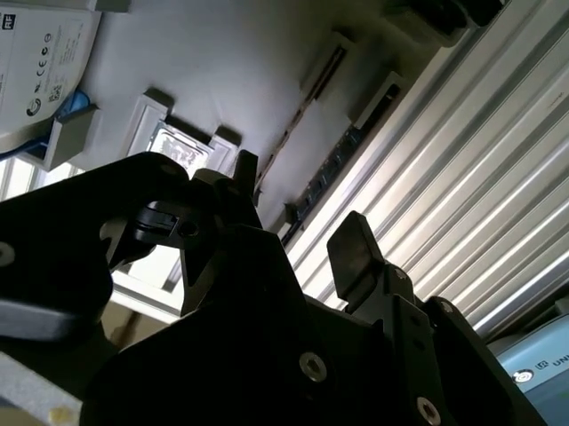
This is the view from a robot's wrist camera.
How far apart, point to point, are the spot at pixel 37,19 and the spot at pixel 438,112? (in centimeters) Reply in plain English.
Best guess: 21.6cm.
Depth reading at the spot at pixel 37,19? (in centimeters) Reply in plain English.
Maybe 14.5cm.
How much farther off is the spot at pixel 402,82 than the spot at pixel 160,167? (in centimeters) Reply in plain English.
About 8.6cm.
